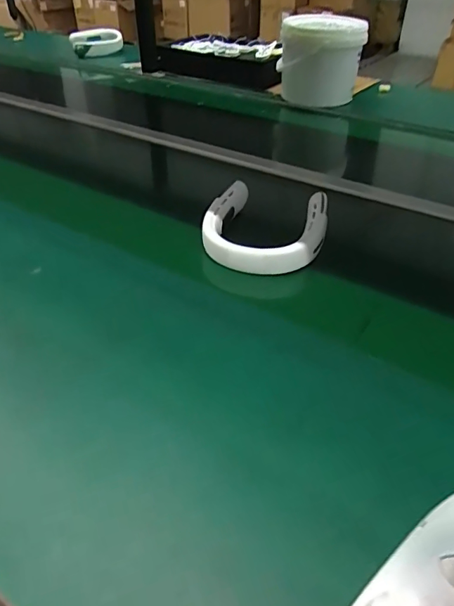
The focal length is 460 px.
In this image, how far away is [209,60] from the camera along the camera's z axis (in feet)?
5.095

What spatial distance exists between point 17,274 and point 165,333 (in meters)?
0.249

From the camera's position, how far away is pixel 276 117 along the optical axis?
138.7cm

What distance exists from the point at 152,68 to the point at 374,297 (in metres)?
1.338

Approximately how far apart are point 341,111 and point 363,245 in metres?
0.485

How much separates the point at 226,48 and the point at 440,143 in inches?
33.02

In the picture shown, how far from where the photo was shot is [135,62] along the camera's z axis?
1.704 meters

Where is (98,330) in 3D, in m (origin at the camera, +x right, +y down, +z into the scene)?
(-0.160, 0.035, 0.569)

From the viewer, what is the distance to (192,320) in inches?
23.02

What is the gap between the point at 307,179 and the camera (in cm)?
100.5

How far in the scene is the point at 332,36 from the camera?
1.219 metres

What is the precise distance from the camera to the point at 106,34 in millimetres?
1889

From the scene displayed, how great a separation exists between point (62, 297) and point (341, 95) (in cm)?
110.5

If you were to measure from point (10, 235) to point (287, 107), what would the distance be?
37.60 inches

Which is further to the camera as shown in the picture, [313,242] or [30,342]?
[313,242]

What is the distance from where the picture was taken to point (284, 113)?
4.526 ft

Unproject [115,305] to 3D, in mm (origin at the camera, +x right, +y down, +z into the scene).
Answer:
(-146, 3, 599)

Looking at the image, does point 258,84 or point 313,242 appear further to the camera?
point 258,84

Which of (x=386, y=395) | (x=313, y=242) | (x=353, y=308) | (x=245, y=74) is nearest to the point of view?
(x=386, y=395)

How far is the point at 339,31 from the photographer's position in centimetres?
122.2

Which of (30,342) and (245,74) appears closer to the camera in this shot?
(30,342)

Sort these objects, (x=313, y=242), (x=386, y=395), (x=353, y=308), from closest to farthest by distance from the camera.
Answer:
(x=386, y=395), (x=353, y=308), (x=313, y=242)

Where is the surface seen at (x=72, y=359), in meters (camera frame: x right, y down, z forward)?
(-0.183, 0.067, 0.538)
